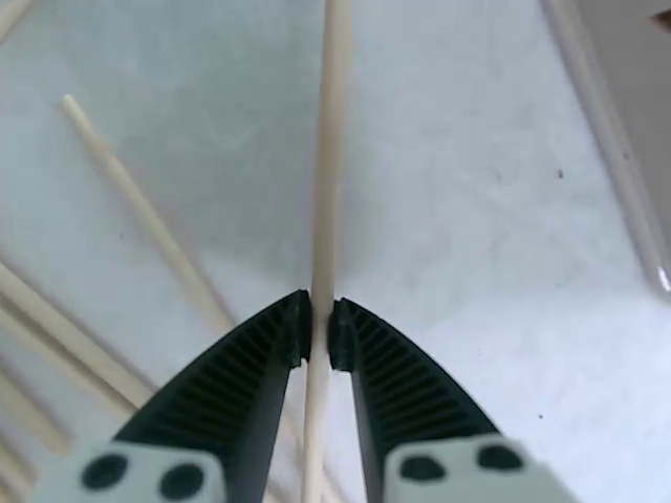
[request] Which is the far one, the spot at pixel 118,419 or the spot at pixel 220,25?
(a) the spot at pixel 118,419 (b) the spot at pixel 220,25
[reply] a
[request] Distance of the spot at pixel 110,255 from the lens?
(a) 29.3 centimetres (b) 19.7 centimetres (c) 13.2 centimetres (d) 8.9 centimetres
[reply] c
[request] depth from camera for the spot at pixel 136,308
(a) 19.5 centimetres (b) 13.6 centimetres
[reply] b
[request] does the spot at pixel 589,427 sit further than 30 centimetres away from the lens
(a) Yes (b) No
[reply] b
